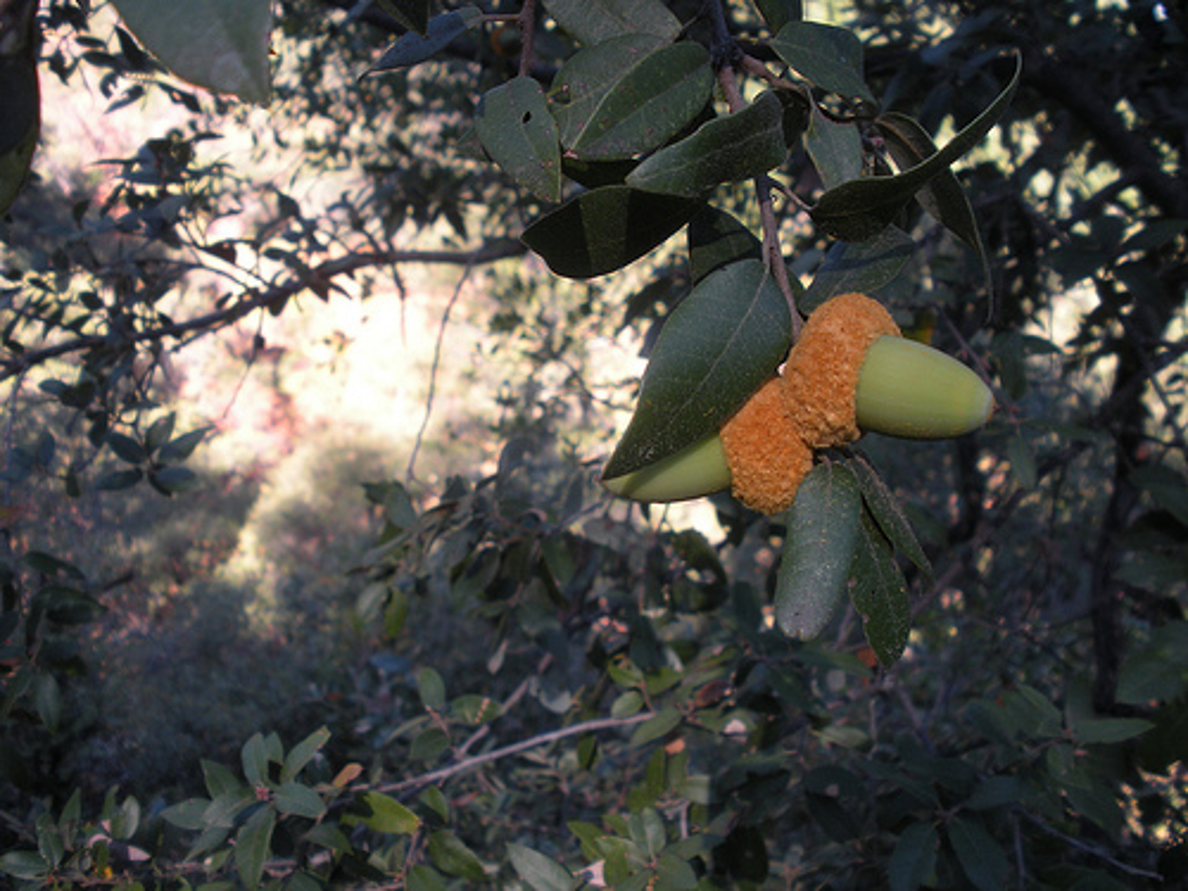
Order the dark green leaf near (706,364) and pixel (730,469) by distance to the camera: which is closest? The dark green leaf near (706,364)
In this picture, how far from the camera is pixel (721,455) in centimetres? 22.0 cm
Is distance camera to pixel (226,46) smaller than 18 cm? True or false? True
